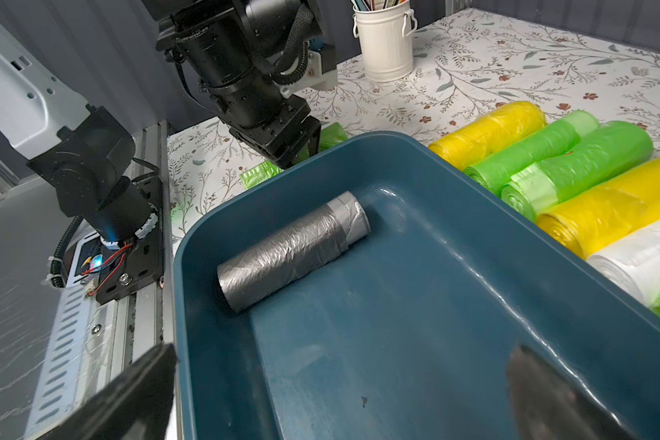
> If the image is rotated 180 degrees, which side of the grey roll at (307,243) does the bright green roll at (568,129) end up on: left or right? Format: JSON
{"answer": "left"}
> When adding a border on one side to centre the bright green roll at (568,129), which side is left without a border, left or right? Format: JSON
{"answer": "left"}
